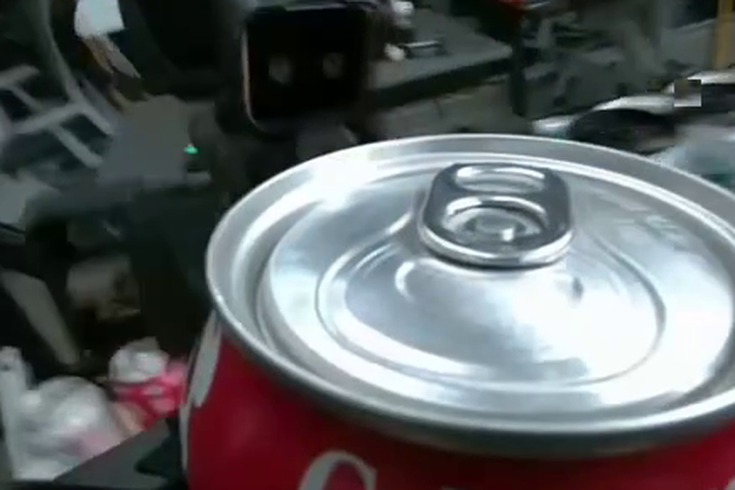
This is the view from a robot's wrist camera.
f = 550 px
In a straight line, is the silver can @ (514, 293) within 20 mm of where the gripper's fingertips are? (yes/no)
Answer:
No
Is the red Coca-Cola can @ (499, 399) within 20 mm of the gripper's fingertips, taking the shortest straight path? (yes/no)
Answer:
No
